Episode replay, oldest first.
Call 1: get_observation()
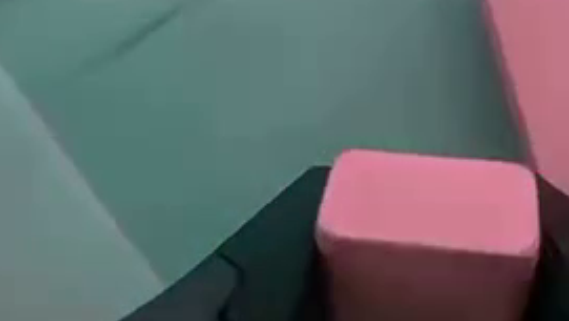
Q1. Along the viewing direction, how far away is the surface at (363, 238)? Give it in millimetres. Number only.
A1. 78

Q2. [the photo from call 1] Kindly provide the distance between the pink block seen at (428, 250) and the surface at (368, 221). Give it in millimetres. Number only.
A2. 8

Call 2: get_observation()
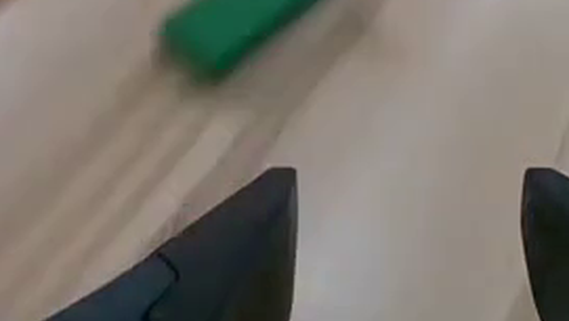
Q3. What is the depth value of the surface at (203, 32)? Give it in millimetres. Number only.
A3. 212

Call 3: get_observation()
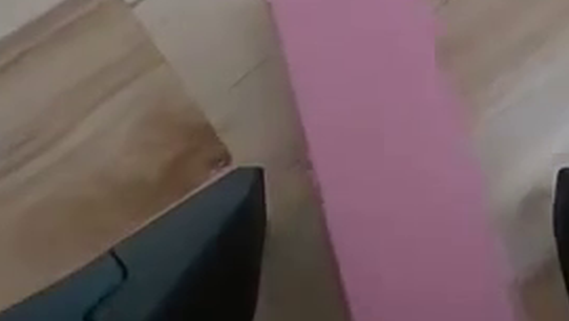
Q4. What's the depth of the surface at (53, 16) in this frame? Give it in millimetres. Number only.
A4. 132

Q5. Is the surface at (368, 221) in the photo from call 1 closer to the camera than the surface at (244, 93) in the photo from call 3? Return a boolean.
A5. true

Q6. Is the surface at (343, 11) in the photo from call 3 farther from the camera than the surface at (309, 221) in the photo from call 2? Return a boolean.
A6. false

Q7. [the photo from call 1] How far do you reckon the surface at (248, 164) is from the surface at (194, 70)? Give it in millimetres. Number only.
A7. 22

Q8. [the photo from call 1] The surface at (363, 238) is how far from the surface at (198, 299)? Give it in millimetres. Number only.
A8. 21

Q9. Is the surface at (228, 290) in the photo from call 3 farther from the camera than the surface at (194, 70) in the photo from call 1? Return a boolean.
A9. false

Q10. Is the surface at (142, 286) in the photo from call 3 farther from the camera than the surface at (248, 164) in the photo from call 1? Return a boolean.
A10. false

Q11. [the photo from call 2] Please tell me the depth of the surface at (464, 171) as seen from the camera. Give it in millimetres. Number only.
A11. 215

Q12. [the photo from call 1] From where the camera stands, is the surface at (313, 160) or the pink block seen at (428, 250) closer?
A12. pink block seen at (428, 250)

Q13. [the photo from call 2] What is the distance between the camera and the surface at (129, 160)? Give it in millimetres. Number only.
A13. 206

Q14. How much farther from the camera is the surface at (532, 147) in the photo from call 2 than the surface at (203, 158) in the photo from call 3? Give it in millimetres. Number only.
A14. 98

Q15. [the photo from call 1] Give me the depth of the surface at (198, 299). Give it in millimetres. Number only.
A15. 68

